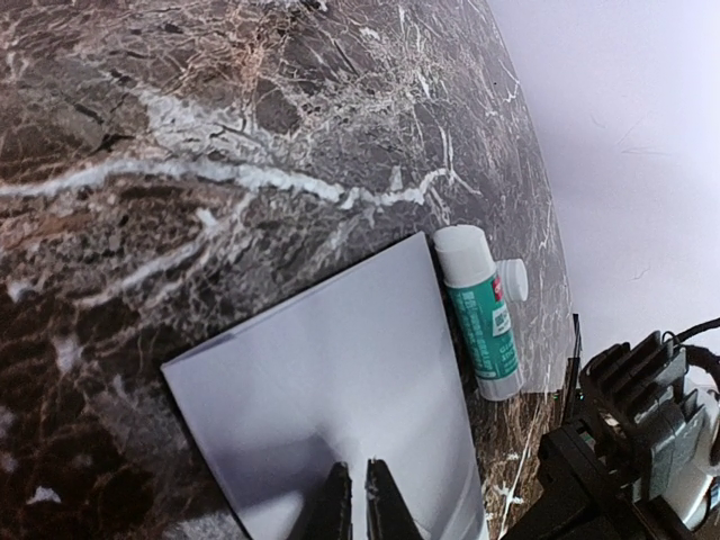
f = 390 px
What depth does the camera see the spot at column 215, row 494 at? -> 68mm.
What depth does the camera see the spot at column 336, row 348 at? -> 102mm.
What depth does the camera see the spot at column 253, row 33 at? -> 92mm.
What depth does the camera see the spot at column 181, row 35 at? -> 74mm.
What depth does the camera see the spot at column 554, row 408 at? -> 360mm.
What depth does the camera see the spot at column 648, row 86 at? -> 411mm.
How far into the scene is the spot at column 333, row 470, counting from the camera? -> 84mm.
